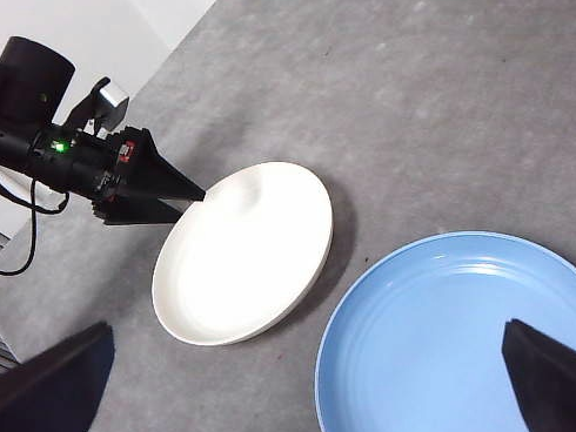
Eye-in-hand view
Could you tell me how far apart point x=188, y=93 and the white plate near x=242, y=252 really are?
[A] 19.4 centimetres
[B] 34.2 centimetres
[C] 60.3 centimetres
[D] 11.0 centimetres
[B]
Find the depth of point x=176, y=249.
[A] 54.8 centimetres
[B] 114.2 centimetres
[A]
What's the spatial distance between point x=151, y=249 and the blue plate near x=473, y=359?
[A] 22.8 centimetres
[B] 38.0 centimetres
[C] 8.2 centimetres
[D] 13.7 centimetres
[B]
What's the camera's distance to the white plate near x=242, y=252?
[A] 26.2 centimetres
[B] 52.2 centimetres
[B]
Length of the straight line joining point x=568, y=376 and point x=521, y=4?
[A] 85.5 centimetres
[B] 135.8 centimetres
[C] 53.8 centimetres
[C]
